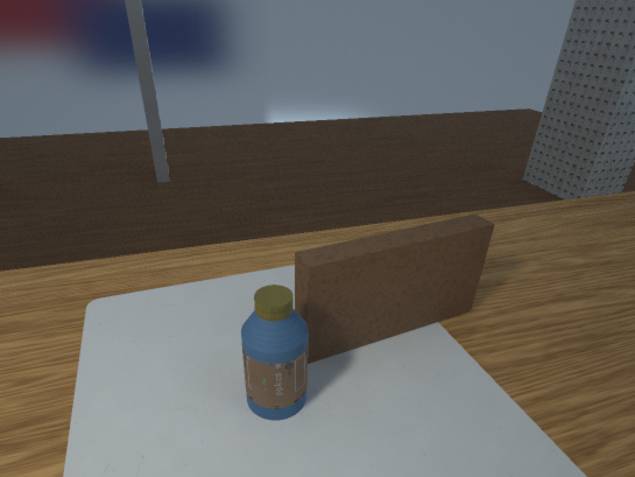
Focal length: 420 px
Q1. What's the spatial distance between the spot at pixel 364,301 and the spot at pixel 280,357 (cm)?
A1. 11.9

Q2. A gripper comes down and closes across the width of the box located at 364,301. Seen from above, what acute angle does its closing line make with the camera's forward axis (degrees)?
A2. 26

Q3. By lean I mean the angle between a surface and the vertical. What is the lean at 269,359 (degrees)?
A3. 0

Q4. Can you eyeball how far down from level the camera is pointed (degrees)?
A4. 28

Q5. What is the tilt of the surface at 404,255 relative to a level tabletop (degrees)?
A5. 90

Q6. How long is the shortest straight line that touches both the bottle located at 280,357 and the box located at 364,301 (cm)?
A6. 2.0

